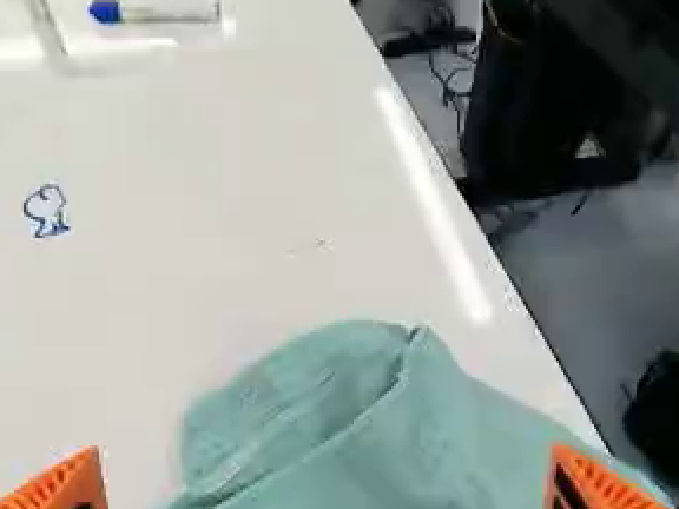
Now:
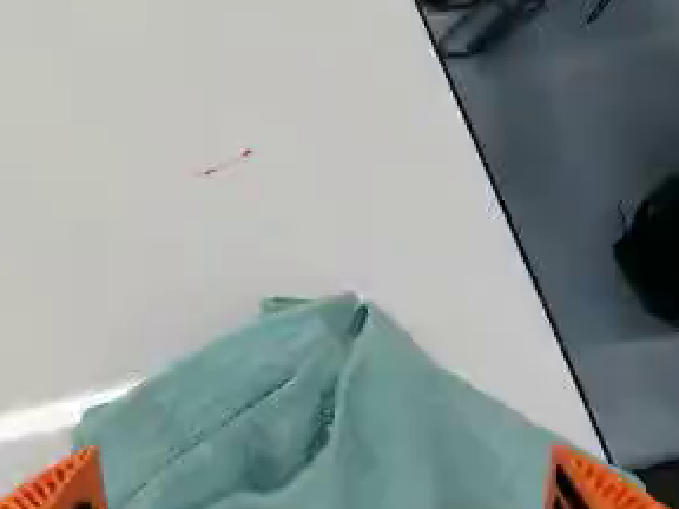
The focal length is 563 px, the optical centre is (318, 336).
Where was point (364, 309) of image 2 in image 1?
[418, 328]
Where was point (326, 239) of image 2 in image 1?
[383, 303]
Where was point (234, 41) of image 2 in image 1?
[315, 179]
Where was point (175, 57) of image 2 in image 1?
[272, 187]
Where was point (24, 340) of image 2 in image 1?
[146, 362]
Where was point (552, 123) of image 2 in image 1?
[551, 310]
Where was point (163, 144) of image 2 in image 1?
[262, 238]
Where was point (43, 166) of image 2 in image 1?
[172, 248]
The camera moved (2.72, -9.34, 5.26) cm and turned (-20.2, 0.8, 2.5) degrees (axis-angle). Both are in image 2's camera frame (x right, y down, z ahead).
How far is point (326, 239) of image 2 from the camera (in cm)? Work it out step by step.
In image 1: (383, 303)
Lens distortion: small
Corrected for the turn = (383, 303) rotated by (20.2, -0.8, -2.5) degrees = (374, 88)
Disparity in y = 88 - 239 = -151 px
Pixels from centre = 88 - 336 = -248 px
Depth = (focal length * move down - pixels from centre * move ahead) / disparity = (563 * (-9.34) - (-248) * 5.26) / (-151) = (-5258.42 - (-1304.48)) / (-151) = -3953.94 / (-151) = 26.2 cm
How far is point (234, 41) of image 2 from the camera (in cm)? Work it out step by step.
In image 1: (315, 179)
Lens distortion: small
Corrected for the turn = (315, 179) rotated by (20.2, -0.8, -2.5) degrees = (293, -69)
Disparity in y = -69 - 41 = -110 px
Pixels from centre = -69 - 336 = -405 px
Depth = (focal length * move down - pixels from centre * move ahead) / disparity = (563 * (-9.34) - (-405) * 5.26) / (-110) = (-5258.42 - (-2130.3)) / (-110) = -3128.12 / (-110) = 28.4 cm
